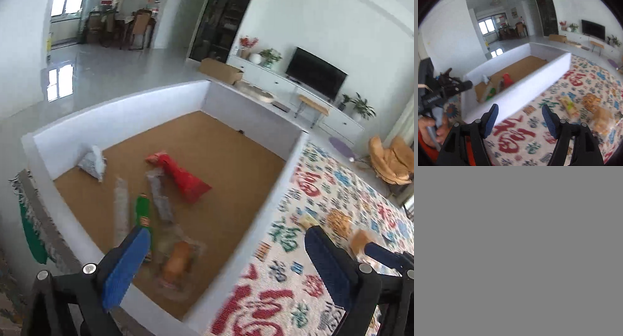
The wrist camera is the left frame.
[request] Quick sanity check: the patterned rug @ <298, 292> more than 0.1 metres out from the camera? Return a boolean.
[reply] true
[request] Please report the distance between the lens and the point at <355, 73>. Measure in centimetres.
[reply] The point at <355, 73> sits about 190.5 centimetres away.
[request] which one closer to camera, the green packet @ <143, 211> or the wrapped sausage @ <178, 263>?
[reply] The wrapped sausage is the nearer one.
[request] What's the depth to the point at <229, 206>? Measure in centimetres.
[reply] About 30.5 centimetres from the camera.
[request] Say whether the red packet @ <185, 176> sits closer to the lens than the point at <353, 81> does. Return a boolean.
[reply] true
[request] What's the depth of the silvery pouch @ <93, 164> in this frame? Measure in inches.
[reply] 10.3 inches from the camera.
